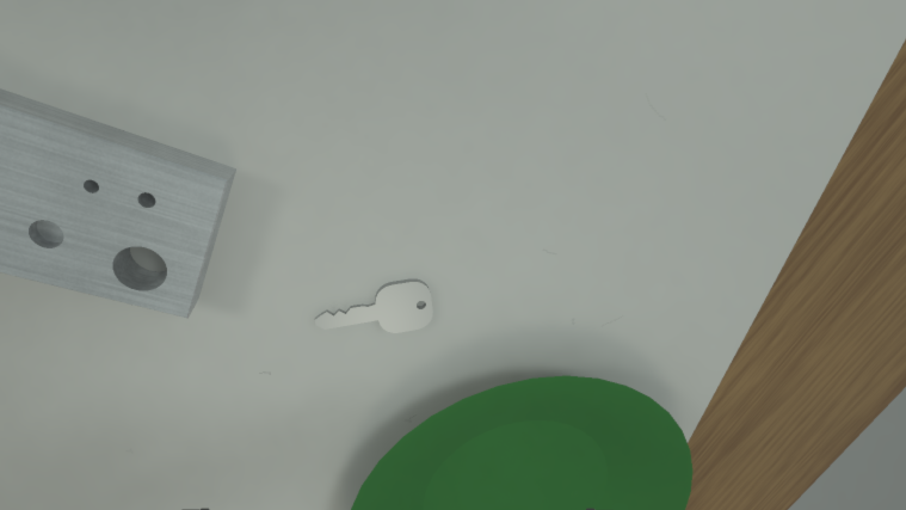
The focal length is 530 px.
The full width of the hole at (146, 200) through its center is 0.2 inches.
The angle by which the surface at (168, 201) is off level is 0°.
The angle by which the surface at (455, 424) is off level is 26°.
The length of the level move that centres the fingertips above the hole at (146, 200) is 3.2 inches.
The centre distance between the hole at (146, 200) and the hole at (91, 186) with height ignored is 0.6 inches.
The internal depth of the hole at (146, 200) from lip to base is 0.4 inches.
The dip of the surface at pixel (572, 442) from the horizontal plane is 0°.
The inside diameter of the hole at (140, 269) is 0.6 inches.
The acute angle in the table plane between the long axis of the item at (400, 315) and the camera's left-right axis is 5°.
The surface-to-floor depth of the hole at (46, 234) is 0.2 inches.
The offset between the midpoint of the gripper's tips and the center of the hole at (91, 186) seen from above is 3.8 inches.
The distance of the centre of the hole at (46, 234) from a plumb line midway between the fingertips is 4.2 inches.
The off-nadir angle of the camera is 26°.
